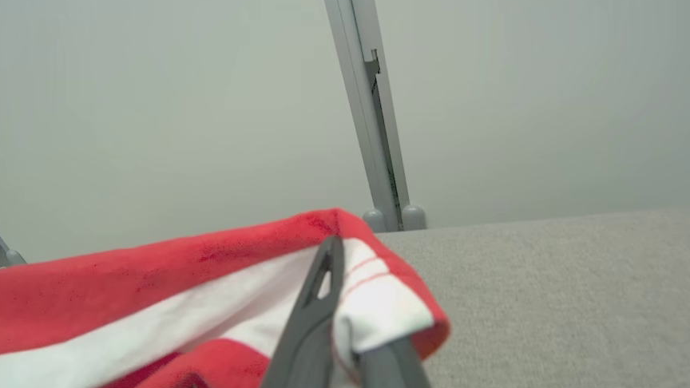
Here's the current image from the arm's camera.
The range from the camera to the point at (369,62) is 23.1 in.
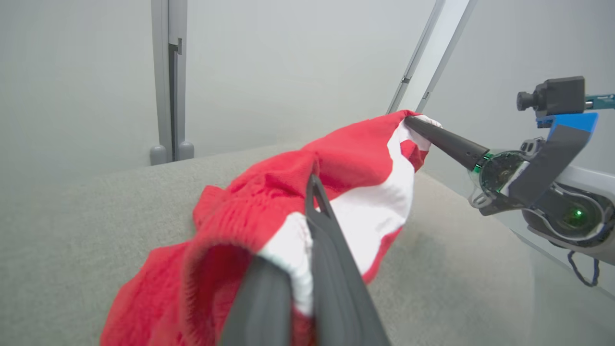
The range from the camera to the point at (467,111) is 34.3 in.
